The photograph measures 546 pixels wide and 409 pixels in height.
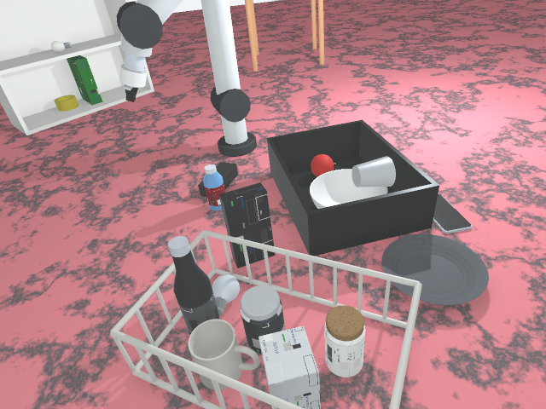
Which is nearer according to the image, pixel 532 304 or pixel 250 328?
pixel 250 328

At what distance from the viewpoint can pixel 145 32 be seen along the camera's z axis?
37.44 inches

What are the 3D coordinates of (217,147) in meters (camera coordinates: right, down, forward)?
(-0.200, -0.206, 1.345)

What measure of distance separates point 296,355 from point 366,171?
48.1cm

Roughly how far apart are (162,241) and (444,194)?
0.742 metres

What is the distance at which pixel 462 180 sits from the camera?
102.1 cm

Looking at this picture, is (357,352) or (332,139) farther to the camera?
(332,139)

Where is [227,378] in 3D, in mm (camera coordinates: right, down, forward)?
(-60, 230, 488)

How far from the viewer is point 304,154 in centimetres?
113.6

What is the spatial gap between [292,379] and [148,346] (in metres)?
0.218

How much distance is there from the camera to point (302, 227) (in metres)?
0.848

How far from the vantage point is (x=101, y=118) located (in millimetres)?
1733

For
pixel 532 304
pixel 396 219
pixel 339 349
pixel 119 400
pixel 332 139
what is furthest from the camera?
pixel 332 139

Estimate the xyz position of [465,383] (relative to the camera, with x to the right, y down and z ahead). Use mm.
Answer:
(297, 277, 571)

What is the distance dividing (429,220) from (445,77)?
1145 millimetres

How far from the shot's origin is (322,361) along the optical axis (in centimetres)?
62.5

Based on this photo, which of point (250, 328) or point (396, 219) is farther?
point (396, 219)

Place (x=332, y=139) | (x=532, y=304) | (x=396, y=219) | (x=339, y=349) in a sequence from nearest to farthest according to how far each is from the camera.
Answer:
(x=339, y=349), (x=532, y=304), (x=396, y=219), (x=332, y=139)

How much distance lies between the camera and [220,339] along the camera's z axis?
2.107ft

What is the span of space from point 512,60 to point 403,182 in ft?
4.534

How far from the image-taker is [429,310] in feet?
2.252

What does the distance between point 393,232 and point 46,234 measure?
908mm

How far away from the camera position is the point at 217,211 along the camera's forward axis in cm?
101.5
